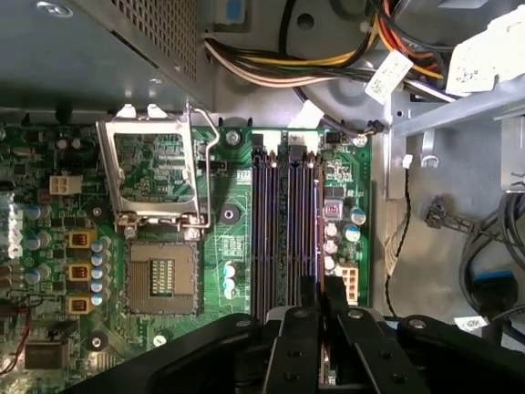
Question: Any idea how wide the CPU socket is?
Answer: Probably around 0.040 metres.

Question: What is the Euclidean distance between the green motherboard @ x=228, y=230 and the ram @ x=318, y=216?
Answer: Somewhere around 0.052 metres.

